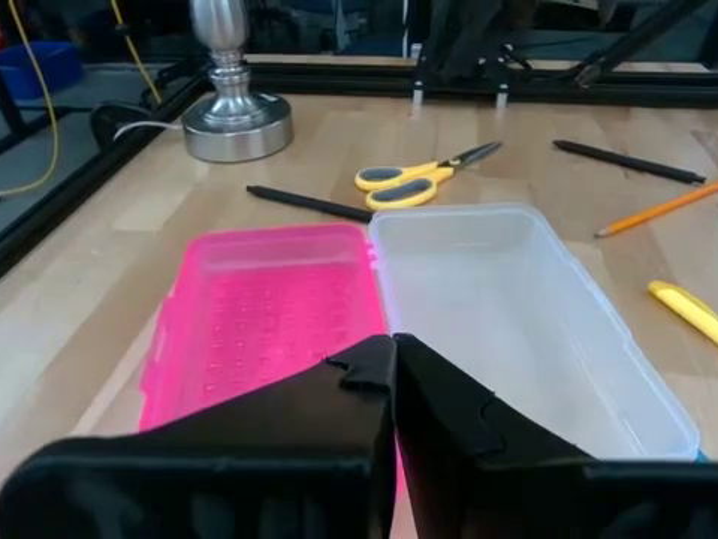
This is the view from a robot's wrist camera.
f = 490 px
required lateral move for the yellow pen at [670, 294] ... right
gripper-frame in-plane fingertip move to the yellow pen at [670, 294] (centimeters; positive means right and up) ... [22, -7]
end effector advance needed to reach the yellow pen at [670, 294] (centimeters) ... 22
